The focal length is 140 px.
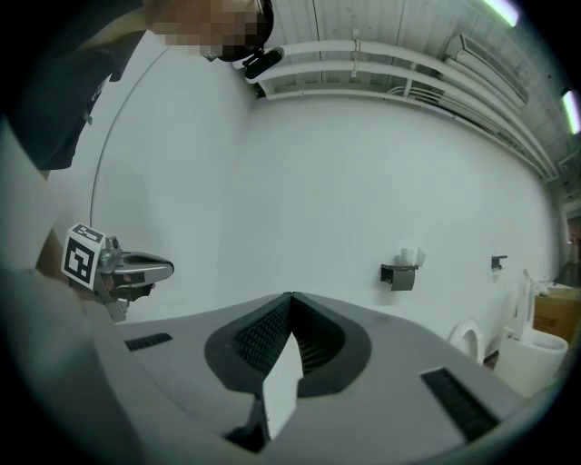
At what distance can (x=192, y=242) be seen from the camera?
684 mm

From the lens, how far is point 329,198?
0.82 metres

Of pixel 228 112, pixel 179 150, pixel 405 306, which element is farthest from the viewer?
pixel 228 112

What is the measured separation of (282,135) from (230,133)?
444 mm

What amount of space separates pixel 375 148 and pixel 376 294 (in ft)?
3.22

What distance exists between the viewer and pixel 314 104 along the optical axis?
1.02 meters

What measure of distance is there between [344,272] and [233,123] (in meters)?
1.45

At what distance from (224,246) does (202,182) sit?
1.495 ft

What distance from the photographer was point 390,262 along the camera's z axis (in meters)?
0.68

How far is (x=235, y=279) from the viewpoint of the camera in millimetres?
836

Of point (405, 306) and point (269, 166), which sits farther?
point (269, 166)

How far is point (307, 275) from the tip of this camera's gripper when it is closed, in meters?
0.70

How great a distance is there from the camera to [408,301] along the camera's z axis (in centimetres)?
61.4

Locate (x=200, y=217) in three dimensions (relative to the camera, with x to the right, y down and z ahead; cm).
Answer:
(-58.1, -7.3, 73.8)

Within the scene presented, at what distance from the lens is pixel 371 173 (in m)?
0.79

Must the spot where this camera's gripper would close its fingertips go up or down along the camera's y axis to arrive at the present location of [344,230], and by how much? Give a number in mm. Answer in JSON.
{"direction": "up", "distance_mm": 47}

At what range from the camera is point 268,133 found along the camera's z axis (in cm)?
102.3

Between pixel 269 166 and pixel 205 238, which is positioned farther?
pixel 269 166

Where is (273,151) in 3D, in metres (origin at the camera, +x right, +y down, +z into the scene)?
(-0.161, -0.609, 0.967)

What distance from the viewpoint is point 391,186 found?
29.45 inches

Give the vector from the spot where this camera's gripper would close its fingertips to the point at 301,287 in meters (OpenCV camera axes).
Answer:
(0.051, 0.288, 0.651)

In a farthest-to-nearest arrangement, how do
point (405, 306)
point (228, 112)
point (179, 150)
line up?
point (228, 112), point (405, 306), point (179, 150)

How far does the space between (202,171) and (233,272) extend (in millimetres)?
696

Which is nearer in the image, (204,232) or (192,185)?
(192,185)

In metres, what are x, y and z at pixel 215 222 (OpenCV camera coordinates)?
(-0.548, -0.044, 0.866)

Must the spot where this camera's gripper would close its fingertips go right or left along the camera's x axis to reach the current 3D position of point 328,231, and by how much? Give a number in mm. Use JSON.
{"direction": "right", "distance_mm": 206}

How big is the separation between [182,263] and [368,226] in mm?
1073
